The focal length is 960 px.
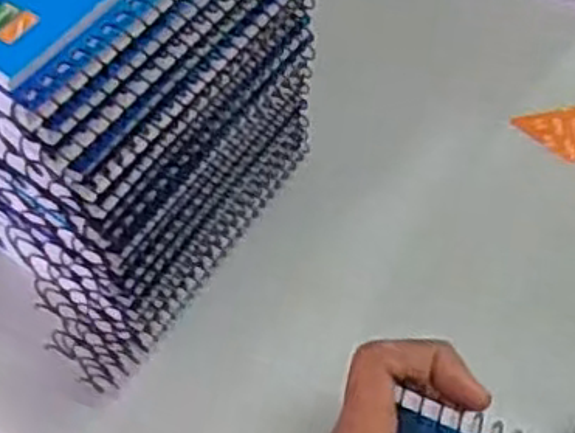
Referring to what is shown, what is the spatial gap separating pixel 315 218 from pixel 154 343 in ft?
0.30

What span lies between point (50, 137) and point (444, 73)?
0.791 feet

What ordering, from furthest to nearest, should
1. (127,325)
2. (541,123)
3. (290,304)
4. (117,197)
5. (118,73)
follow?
(541,123)
(290,304)
(127,325)
(117,197)
(118,73)

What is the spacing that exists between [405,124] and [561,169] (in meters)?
0.07

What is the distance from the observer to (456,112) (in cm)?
46.2

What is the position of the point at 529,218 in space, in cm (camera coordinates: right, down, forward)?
(10.8, 0.0, 45.0)

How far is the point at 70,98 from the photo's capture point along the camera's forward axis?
0.912 ft

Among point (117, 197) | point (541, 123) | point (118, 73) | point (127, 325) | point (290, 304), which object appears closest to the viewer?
point (118, 73)

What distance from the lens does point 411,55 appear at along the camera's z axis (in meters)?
0.47

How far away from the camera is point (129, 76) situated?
0.973 ft

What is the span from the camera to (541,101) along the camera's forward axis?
1.555 ft

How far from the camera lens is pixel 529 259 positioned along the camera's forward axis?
0.44m

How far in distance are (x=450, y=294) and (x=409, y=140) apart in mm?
74

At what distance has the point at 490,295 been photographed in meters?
0.43

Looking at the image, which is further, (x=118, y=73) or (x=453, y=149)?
(x=453, y=149)

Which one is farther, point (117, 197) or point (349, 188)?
point (349, 188)

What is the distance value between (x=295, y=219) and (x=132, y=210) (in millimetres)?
115

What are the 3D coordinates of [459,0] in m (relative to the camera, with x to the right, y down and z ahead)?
(0.084, -0.106, 0.477)

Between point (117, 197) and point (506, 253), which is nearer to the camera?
point (117, 197)

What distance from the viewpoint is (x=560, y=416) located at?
40.2cm

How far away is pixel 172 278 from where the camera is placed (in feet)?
1.30

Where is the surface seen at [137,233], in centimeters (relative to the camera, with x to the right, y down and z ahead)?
(-5.5, 0.6, 35.2)

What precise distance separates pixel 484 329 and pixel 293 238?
90 mm
